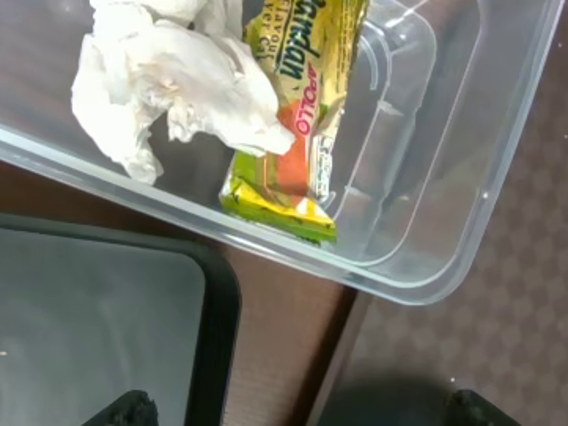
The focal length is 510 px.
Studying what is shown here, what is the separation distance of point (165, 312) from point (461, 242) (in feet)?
0.457

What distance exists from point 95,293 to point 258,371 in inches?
3.41

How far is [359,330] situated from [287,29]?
0.490 feet

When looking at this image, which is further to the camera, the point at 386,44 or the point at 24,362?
the point at 386,44

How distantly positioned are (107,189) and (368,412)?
0.172m

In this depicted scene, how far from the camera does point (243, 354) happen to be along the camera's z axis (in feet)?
0.816

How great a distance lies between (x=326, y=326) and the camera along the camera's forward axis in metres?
0.259

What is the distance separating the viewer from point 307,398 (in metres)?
0.258

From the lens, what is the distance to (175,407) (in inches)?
9.41

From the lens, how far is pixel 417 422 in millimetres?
271

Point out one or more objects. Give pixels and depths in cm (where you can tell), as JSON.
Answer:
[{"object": "green-yellow wrapper", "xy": [301, 95], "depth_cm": 23.0}, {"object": "crumpled tissue", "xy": [167, 69], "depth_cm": 18.9}, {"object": "clear tub", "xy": [480, 189]}]

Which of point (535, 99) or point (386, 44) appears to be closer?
point (386, 44)

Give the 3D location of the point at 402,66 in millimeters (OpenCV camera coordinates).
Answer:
(60, -73, 259)

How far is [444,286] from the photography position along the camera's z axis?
0.520 ft

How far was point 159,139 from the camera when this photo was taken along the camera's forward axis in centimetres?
23.2

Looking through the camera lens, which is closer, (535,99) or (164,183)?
(164,183)

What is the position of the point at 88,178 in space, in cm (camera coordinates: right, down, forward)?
(-8.3, -1.5, 22.0)

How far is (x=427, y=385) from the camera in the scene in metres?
0.271
